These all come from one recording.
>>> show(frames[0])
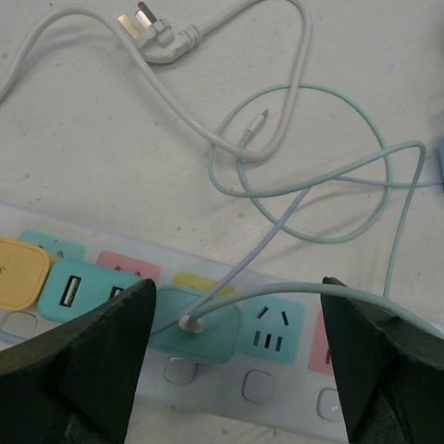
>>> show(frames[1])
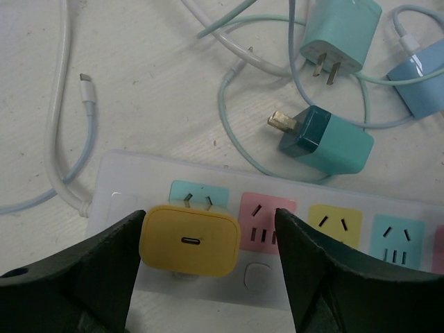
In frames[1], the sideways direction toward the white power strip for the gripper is left.
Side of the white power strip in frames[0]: right.
